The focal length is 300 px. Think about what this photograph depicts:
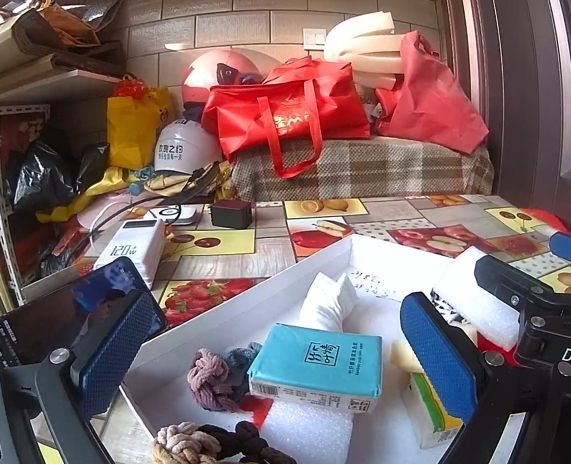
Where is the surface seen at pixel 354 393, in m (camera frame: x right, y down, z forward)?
(0.036, 0.084, 0.135)

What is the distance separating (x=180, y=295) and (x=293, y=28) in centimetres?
98.0

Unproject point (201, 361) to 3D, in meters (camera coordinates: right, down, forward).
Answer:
(-0.051, 0.080, 0.166)

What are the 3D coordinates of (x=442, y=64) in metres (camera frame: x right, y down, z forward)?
(0.443, -0.456, 0.649)

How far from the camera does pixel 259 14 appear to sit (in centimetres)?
85.0

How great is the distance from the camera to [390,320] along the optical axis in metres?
0.26

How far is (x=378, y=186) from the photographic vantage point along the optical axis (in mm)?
733

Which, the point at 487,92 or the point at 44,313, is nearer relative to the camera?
the point at 44,313

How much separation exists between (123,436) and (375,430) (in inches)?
6.27

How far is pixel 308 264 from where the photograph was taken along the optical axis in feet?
1.00

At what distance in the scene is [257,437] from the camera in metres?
0.13

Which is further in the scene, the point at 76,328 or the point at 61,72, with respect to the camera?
the point at 61,72

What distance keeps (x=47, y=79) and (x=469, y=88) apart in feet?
4.01

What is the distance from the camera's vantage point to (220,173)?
78.5cm

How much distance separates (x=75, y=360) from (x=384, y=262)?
0.32 m

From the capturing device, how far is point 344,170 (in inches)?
28.39

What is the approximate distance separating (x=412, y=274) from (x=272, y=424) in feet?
0.75

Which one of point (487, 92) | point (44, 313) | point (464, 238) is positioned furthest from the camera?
point (487, 92)

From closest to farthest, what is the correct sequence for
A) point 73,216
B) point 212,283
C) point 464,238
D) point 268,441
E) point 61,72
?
point 268,441, point 212,283, point 464,238, point 61,72, point 73,216

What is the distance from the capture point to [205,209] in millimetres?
579

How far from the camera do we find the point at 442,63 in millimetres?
651

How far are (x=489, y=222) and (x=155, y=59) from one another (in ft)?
3.72

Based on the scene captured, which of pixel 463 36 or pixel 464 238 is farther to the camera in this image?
pixel 463 36
